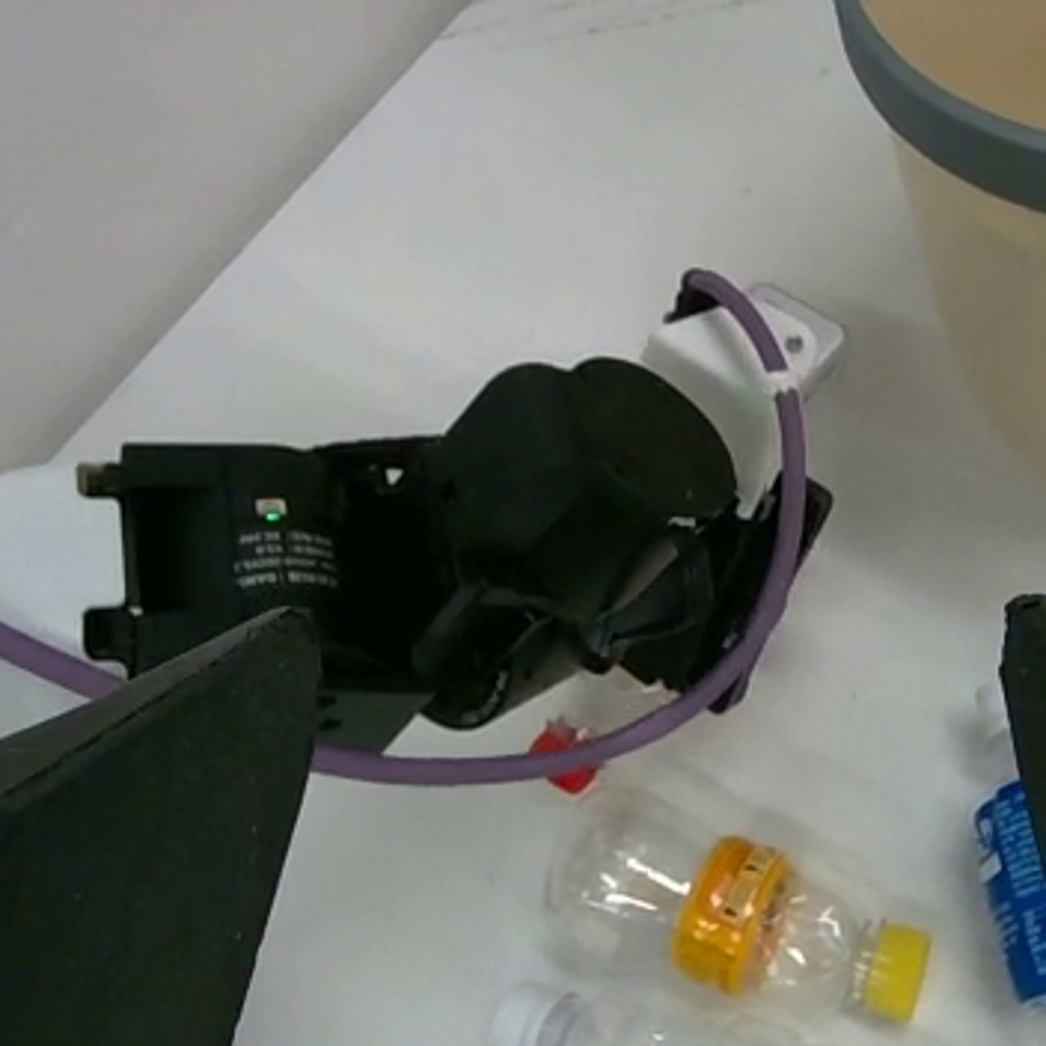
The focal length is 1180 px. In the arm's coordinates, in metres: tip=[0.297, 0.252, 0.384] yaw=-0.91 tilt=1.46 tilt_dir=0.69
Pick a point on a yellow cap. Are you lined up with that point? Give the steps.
Yellow cap: pixel (895, 970)
Going straight down, the gripper lands at: (961, 1033)
Error right in the image ≈ -0.018 m
Error up in the image ≈ 0.018 m
Image right, in the arm's axes = (cos(yaw), sin(yaw)) = (cos(-0.91), sin(-0.91)) = (0.614, -0.790)
Image up, in the arm's axes = (-sin(yaw), cos(yaw)) = (0.790, 0.614)
Move = error right · image right + error up · image up = -0.018 · (0.614, -0.790) + 0.018 · (0.790, 0.614) = (0.003, 0.025) m
Target = tip + move = (0.297, 0.252) + (0.003, 0.025) = (0.300, 0.277) m
Distance to move = √(0.003² + 0.025²) = 0.025 m
Lined up (within 0.02 m)? 0.025 ≥ 0.02, so no
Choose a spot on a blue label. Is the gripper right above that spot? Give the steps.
Blue label: pixel (1008, 851)
Going straight down, the gripper lands at: (961, 1033)
Error right in the image ≈ 0.028 m
Error up in the image ≈ 0.051 m
Image right, in the arm's axes = (cos(yaw), sin(yaw)) = (cos(-0.91), sin(-0.91)) = (0.614, -0.790)
Image up, in the arm's axes = (-sin(yaw), cos(yaw)) = (0.790, 0.614)
Move = error right · image right + error up · image up = 0.028 · (0.614, -0.790) + 0.051 · (0.790, 0.614) = (0.057, 0.009) m
Target = tip + move = (0.297, 0.252) + (0.057, 0.009) = (0.354, 0.261) m
Distance to move = √(0.057² + 0.009²) = 0.058 m
Lined up (within 0.02 m)? 0.058 ≥ 0.02, so no
